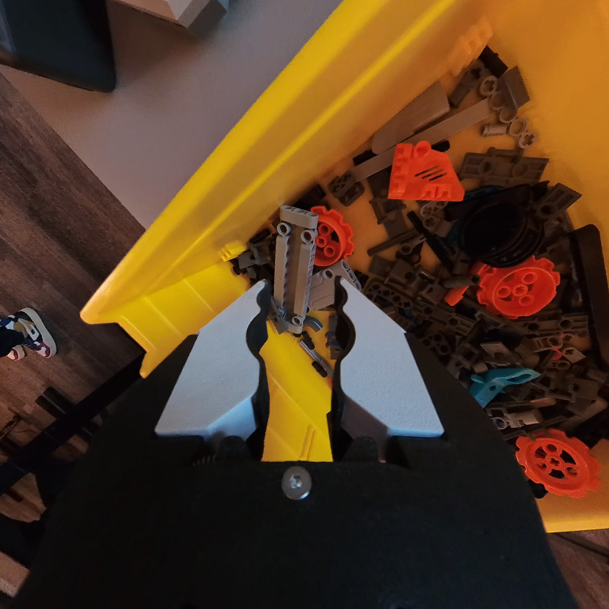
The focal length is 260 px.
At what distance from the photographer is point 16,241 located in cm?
120.9

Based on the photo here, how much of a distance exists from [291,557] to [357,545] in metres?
0.011

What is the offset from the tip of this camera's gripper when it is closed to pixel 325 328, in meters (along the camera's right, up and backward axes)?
(0.018, -0.034, -0.050)

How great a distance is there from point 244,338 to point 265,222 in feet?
0.305

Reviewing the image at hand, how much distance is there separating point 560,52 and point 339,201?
102 mm

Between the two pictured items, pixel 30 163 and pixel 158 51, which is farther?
pixel 30 163

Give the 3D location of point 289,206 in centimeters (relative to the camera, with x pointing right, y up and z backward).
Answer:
(-0.9, 5.7, -14.9)

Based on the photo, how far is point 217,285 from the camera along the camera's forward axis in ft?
0.561

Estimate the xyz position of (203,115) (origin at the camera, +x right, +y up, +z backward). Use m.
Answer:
(-0.063, 0.118, -0.159)

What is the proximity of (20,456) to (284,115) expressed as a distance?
127.1cm

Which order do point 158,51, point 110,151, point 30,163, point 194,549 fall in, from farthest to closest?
point 30,163, point 110,151, point 158,51, point 194,549

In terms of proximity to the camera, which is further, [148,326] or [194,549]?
[148,326]

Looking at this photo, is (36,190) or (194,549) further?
(36,190)

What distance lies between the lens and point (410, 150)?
0.408ft

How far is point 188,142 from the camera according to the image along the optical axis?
0.168 meters

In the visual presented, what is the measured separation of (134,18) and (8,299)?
6.549 ft

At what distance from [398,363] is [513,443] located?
0.580ft

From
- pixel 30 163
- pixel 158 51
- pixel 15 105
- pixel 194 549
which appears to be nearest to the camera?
pixel 194 549

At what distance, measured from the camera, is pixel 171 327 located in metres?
0.135

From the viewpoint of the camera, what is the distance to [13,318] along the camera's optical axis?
4.352ft

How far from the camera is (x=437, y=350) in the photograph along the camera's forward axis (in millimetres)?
171

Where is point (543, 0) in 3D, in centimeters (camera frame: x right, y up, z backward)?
(8.3, 10.5, -8.9)

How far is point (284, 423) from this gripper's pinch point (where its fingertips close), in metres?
0.093

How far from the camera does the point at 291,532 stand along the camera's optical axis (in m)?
0.044

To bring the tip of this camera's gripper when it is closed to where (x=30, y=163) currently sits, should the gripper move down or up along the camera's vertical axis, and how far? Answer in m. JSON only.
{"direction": "up", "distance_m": 0.546}

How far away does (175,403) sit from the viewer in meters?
0.069

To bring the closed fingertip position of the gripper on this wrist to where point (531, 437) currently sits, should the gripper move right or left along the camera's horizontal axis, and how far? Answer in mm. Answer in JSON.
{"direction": "right", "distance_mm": 151}
